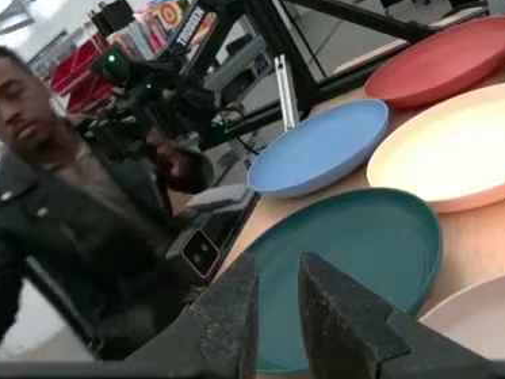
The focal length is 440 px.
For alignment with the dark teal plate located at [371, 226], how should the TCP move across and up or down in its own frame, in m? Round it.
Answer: 0.10 m right; 0.11 m down
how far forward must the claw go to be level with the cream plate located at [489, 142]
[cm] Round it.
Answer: 30 cm
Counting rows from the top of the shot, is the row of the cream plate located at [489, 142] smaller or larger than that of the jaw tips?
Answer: smaller
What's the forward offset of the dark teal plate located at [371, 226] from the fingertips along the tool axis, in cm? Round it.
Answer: 25 cm
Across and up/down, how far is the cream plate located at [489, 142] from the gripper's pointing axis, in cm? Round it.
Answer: 21 cm right; 4 cm down
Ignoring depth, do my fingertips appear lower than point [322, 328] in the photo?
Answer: no
